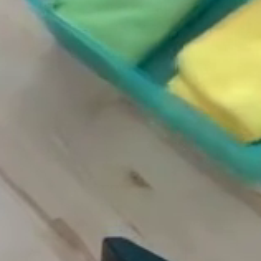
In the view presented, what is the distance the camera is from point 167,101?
39.6cm

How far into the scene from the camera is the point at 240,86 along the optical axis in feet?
1.324

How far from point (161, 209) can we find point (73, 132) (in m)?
0.101

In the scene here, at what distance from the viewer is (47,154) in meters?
0.450

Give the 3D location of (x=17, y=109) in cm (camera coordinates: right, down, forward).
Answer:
(-10.2, -1.9, 48.2)

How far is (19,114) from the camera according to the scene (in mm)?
478

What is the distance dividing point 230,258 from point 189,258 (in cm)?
2.6

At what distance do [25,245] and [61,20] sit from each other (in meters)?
0.181

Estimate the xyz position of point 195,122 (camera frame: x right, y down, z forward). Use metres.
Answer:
(0.042, -0.005, 0.395)

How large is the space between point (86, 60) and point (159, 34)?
0.067 m

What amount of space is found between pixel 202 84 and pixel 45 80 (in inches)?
5.98

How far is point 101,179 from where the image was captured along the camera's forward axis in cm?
42.8

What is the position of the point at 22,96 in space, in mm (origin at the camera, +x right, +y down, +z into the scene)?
(-98, -32, 489)

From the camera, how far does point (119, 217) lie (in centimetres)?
40.7

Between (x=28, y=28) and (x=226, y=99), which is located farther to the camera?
(x=28, y=28)

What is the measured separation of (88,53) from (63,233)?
148 mm

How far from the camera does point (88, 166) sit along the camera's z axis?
43.6cm

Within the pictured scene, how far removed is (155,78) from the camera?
1.519ft

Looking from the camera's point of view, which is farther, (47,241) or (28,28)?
(28,28)

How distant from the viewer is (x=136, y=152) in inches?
17.11
